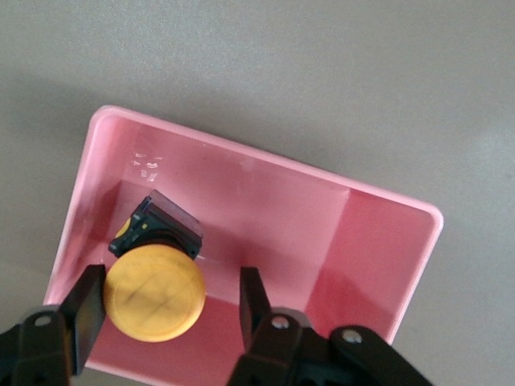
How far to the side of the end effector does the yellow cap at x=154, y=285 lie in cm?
Left 0.7 cm.
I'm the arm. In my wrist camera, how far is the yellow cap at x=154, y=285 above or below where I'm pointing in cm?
Up 0.8 cm.
